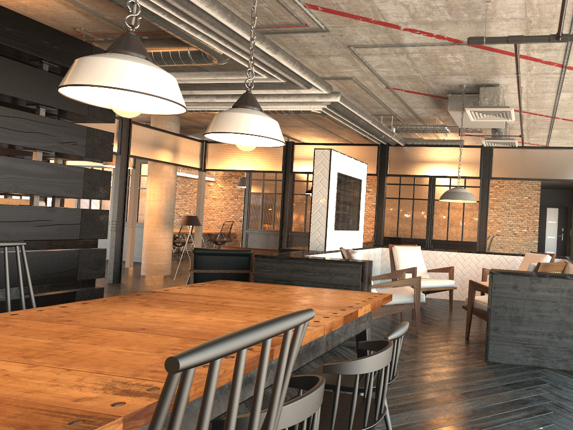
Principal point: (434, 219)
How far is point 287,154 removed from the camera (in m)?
9.28

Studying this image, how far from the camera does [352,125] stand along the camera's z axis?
7422 mm

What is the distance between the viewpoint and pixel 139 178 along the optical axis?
11.2 metres

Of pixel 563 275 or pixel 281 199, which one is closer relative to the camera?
pixel 563 275

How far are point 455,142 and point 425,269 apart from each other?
322 cm

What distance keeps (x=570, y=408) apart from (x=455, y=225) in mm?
6565

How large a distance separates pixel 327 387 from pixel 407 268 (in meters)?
4.45

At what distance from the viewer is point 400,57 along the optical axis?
530 centimetres

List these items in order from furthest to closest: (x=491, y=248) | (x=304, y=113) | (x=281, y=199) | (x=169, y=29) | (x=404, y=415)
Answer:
1. (x=491, y=248)
2. (x=281, y=199)
3. (x=304, y=113)
4. (x=169, y=29)
5. (x=404, y=415)

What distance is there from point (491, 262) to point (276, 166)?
15.6 feet

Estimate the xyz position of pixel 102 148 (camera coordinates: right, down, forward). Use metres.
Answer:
(-3.24, -0.70, 4.54)

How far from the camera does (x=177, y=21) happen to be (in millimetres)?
3737

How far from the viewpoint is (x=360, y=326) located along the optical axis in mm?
2365

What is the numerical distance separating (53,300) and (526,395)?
13.7 ft

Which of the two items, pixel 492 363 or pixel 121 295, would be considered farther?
pixel 492 363

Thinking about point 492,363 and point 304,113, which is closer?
point 492,363

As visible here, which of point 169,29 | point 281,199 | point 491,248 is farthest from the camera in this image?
point 491,248

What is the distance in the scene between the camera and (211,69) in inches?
239

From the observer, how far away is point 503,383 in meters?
3.64

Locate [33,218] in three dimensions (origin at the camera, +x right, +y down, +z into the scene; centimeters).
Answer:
(-339, -1, 394)

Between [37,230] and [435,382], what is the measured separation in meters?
3.61

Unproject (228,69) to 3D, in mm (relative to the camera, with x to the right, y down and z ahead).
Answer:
(-2684, -1948, 6048)

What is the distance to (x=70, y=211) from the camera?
4.26 m
